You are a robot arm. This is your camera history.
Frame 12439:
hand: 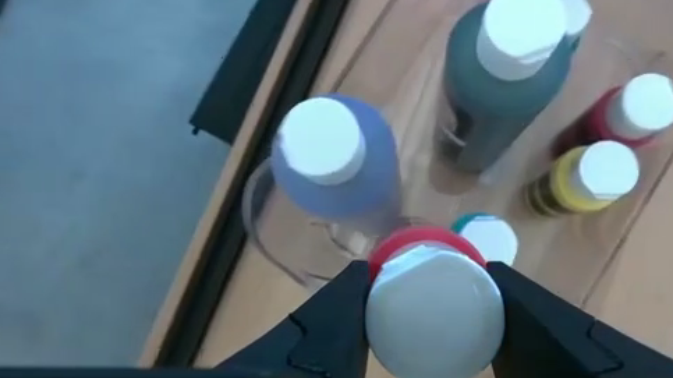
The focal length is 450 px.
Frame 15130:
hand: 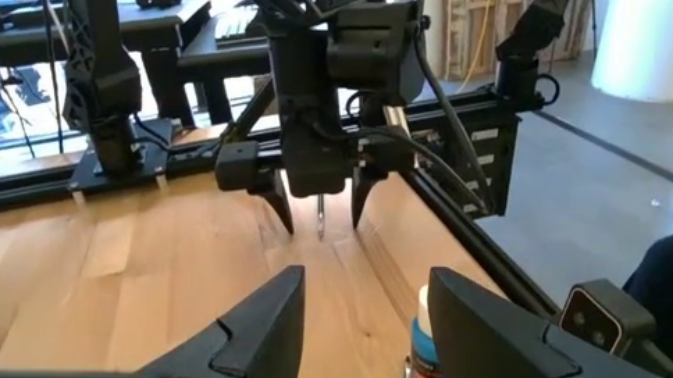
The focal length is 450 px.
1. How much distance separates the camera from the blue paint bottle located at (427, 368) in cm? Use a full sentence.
The photo places the blue paint bottle located at (427, 368) at a depth of 26.1 cm.
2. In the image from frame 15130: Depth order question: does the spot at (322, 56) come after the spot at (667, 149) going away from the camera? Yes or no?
No.
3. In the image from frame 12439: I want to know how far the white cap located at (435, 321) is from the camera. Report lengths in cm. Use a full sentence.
From the lens, the white cap located at (435, 321) is about 8.2 cm away.
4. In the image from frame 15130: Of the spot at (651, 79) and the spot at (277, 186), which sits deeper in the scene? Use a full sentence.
Looking at the spot at (651, 79) and the spot at (277, 186), the one further back is the spot at (651, 79).
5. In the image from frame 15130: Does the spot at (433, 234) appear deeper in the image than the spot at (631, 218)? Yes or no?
No.
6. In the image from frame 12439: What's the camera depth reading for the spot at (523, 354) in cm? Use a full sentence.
Judging by eye, the spot at (523, 354) is 7.6 cm from the camera.
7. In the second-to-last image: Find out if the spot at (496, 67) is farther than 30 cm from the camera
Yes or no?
No.
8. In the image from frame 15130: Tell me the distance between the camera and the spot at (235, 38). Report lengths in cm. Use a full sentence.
Looking through the camera, the spot at (235, 38) is about 100.7 cm away.
